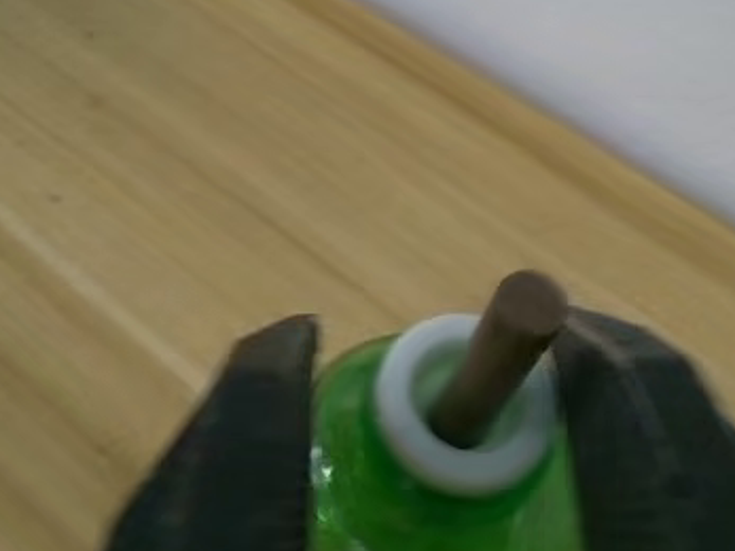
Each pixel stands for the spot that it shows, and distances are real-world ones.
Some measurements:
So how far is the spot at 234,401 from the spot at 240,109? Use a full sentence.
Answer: The Euclidean distance from the spot at 234,401 to the spot at 240,109 measures 0.146 m.
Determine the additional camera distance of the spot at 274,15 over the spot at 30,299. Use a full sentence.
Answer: Behind the spot at 30,299, at a greater camera distance, sits the spot at 274,15, by 0.081 m.
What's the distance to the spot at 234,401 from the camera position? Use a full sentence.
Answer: In this image, the depth of the spot at 234,401 is roughly 0.077 m.
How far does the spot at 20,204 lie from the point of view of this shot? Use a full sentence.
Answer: The distance from the camera to the spot at 20,204 is 0.171 m.
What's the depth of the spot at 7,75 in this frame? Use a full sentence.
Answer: The spot at 7,75 appears at a camera distance of 0.194 m.
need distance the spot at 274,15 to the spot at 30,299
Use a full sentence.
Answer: Between the spot at 274,15 and the spot at 30,299, the distance is 0.120 m.
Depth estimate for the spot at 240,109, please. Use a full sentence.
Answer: The distance between the lens and the spot at 240,109 is 0.211 m.
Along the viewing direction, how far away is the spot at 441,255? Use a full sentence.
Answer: Measured from the camera, the spot at 441,255 is 0.198 m away.
